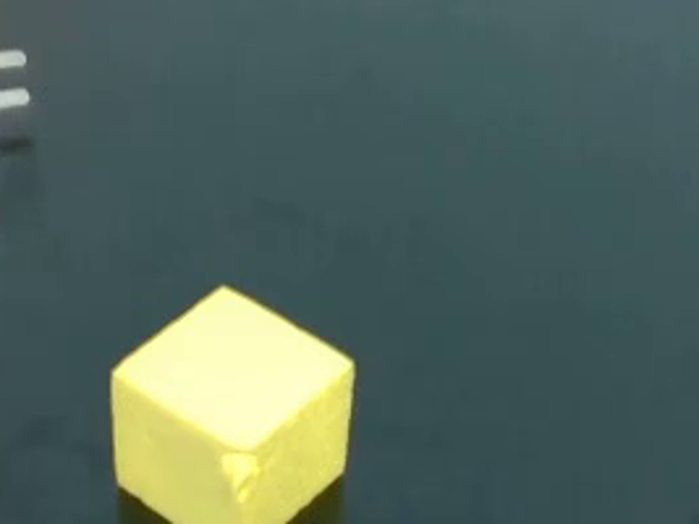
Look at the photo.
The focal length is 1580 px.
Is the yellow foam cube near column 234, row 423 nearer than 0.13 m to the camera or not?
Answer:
No.
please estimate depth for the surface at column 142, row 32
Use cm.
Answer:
Approx. 49.1 cm.
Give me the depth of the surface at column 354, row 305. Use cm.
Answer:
Approx. 40.3 cm.
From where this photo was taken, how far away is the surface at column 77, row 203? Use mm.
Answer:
Approx. 424 mm.
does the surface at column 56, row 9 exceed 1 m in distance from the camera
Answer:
No.
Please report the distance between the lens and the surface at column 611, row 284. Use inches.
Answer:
Approx. 16.5 in.
